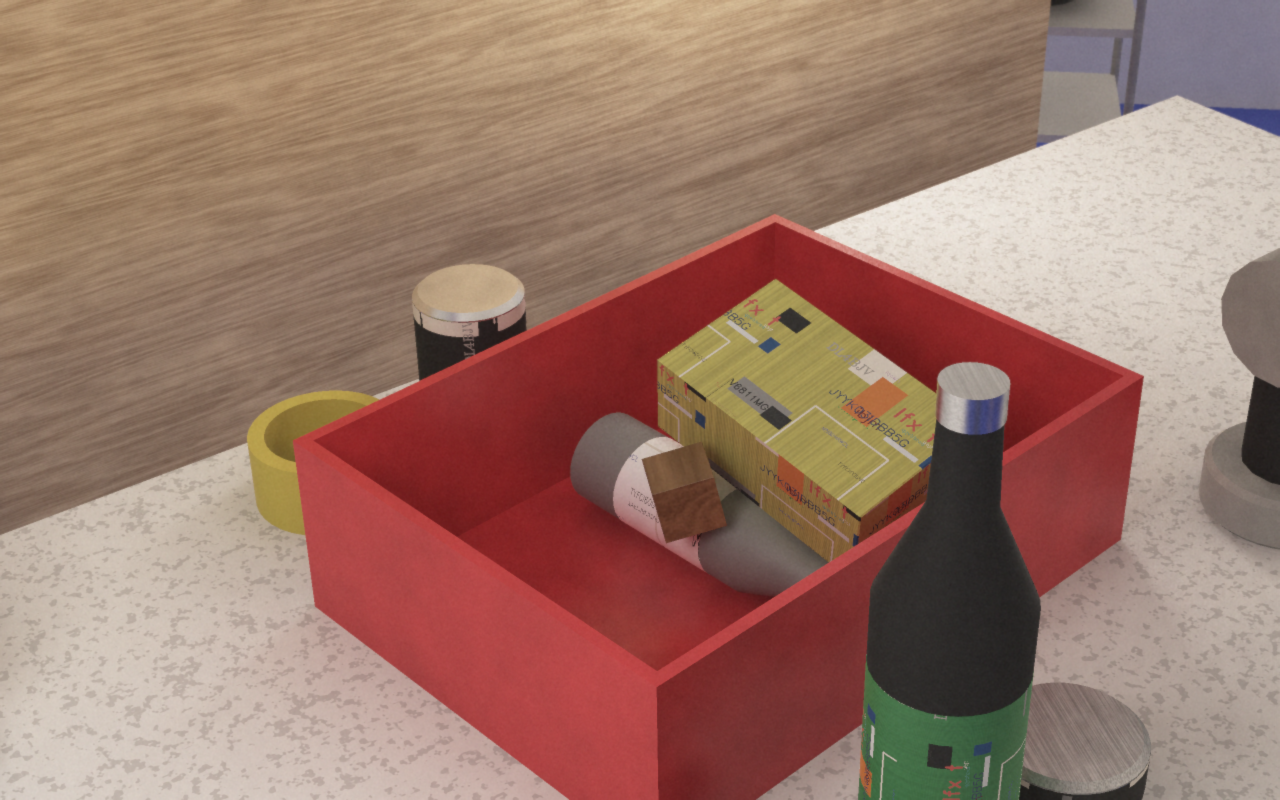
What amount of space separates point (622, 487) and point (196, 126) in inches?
17.52

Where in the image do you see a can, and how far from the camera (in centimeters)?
(1083, 746), 101.7 centimeters

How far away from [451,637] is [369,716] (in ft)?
0.246

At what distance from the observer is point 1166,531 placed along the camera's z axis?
4.045 ft

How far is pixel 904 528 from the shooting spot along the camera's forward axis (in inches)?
40.84

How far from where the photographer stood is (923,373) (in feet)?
4.227

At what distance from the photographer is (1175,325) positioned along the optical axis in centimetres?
144.9

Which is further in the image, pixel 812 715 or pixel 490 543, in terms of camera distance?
pixel 490 543

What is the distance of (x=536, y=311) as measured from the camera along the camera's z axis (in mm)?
1679

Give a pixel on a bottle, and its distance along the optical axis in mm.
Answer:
[952, 620], 846 mm

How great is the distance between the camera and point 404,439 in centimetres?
117.0

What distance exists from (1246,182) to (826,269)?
514 millimetres

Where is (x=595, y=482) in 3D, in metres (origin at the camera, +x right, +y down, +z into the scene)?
(-0.028, 0.051, 1.222)

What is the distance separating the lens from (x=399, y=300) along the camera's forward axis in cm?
158.6

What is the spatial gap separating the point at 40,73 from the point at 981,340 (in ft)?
2.134

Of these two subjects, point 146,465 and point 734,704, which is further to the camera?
point 146,465

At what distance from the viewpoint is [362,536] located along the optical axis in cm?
110.1

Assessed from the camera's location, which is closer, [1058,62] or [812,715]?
[812,715]

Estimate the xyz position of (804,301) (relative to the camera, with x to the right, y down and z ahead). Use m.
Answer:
(0.099, -0.060, 1.186)
